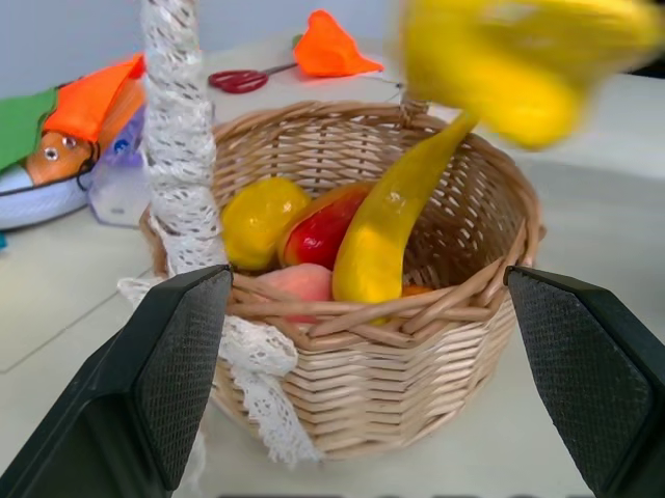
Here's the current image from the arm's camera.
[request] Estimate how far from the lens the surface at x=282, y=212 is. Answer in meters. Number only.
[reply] 0.256
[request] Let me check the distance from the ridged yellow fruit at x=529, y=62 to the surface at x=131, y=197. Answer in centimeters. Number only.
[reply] 30.7
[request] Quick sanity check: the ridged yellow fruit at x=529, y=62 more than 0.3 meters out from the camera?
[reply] No.
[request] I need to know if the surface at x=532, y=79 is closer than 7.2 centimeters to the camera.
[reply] No.
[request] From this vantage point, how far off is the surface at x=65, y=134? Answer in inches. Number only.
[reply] 13.4
